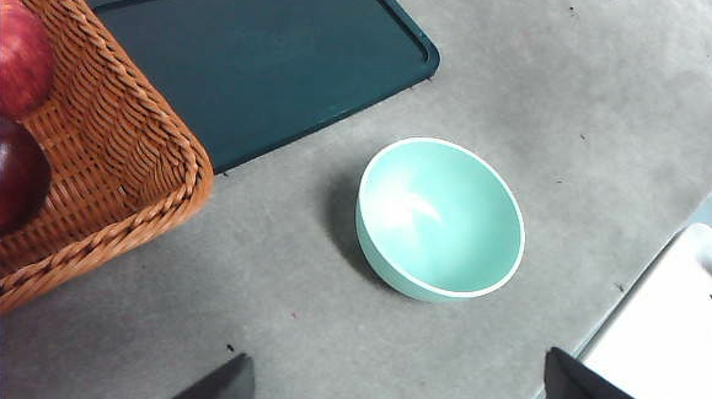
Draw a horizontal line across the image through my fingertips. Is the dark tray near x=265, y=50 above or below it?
above
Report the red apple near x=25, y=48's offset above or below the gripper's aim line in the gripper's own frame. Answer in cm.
6 cm up
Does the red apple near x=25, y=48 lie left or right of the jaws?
left
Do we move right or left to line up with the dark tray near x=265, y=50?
left
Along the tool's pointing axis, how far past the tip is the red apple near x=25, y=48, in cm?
21 cm
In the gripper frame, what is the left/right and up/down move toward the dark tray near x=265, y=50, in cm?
11 cm left and 5 cm up
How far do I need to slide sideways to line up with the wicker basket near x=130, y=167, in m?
0.16 m left
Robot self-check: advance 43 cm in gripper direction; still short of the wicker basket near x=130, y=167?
no
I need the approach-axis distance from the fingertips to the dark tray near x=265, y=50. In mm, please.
364 mm
